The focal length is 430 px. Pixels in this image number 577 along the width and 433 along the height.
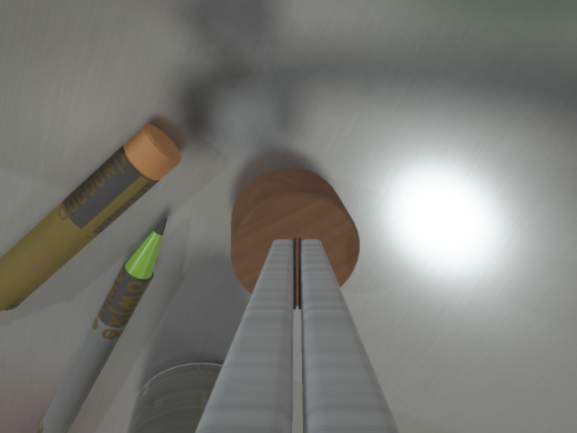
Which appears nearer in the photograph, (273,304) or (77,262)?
(273,304)

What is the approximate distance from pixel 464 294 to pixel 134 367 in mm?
166

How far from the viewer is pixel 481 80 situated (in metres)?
0.17

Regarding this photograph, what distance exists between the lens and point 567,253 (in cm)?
20.9

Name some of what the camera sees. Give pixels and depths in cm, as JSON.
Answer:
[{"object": "marker", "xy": [86, 213], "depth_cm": 15.4}, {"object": "cylinder", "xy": [290, 216], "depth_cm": 15.1}]

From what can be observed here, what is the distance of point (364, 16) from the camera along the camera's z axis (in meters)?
0.15

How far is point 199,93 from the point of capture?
0.16m

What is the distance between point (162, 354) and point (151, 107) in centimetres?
11.8

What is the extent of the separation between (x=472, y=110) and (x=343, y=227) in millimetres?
75

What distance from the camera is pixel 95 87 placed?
15.3 cm

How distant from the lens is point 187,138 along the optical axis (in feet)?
0.54

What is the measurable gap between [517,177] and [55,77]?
190 millimetres

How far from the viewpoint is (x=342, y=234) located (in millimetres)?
156

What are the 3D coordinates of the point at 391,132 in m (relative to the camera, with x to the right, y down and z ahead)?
(0.042, -0.034, 0.173)

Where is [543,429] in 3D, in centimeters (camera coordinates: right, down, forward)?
(15.8, 13.2, 26.5)

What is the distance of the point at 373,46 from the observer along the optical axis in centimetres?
15.8

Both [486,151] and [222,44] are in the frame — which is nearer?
[222,44]

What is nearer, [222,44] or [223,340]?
[222,44]
